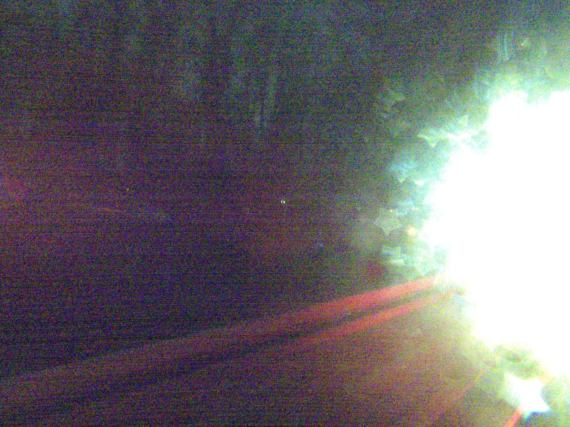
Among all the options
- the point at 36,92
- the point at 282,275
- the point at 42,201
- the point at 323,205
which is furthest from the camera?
the point at 282,275

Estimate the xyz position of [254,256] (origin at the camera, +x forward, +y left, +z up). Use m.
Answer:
(5.38, 0.47, -0.64)

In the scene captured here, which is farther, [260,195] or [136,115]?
[260,195]

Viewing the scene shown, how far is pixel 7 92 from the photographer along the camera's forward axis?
404 centimetres

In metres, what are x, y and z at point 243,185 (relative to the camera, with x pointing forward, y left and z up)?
(5.44, 0.64, 0.41)

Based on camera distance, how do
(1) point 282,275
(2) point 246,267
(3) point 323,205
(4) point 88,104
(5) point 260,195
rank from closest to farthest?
(4) point 88,104
(5) point 260,195
(3) point 323,205
(2) point 246,267
(1) point 282,275

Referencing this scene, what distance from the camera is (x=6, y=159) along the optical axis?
3.74 m

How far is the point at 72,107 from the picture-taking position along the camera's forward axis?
4786mm

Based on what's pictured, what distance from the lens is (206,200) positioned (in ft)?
17.5

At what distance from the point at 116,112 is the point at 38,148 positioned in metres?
1.21

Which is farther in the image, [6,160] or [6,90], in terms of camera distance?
[6,90]

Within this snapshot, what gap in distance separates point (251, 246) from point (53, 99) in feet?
10.5

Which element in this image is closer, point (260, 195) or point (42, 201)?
point (42, 201)

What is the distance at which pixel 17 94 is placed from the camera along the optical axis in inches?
135

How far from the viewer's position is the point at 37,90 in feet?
11.9

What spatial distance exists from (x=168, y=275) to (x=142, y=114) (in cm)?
1393

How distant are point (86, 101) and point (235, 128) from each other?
9.11ft

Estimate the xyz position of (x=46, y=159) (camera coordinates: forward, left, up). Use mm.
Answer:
(4167, 2877, 626)

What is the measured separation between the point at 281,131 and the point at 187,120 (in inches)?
78.1

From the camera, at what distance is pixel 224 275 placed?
25.9m

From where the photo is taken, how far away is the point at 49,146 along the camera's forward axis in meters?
4.44

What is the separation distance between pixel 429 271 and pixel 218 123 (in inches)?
271

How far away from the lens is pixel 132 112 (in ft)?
15.7
